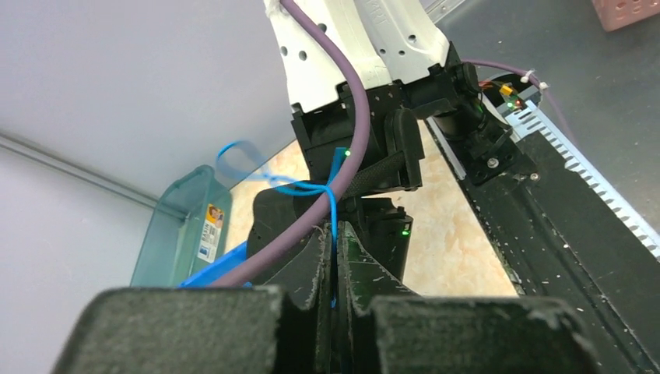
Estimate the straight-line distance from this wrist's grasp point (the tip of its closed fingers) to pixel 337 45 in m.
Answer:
0.131

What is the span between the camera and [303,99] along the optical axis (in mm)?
238

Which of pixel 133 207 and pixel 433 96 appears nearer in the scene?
pixel 433 96

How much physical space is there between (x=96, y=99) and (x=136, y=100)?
2.88 inches

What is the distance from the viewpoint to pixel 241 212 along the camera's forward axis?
0.764m

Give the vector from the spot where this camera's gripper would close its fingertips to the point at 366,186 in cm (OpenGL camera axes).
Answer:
(1.9, 2.0, -6.1)

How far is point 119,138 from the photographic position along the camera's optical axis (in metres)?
0.753

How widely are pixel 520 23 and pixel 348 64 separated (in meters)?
0.456

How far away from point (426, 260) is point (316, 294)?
1.308 ft

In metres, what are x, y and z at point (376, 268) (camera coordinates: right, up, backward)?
(0.011, -0.022, -0.092)

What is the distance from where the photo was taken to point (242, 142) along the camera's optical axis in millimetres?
821

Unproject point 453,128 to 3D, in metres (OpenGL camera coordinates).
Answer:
(0.158, 0.078, -0.450)

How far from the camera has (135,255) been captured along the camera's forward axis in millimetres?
811

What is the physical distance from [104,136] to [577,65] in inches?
34.95

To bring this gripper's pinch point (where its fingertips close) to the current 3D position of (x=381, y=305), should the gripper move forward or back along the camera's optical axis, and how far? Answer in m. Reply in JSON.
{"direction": "back", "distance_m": 0.116}

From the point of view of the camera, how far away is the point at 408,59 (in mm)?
360

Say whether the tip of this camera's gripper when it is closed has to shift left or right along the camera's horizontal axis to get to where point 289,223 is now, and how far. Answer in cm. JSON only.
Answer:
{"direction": "left", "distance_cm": 2.4}

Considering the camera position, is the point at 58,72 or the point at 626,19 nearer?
the point at 626,19

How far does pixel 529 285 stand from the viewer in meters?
0.357

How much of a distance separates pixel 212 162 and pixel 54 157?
33.9cm

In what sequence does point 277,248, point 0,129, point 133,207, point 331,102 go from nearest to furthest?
point 277,248 → point 331,102 → point 0,129 → point 133,207

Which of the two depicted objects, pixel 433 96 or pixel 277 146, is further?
pixel 277 146

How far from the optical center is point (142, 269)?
78.8 cm

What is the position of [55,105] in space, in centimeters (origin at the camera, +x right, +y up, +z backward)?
(-56.5, 16.4, -67.1)

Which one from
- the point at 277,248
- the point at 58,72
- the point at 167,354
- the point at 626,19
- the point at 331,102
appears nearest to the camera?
the point at 167,354

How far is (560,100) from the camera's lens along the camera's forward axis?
0.422m

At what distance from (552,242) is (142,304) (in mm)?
416
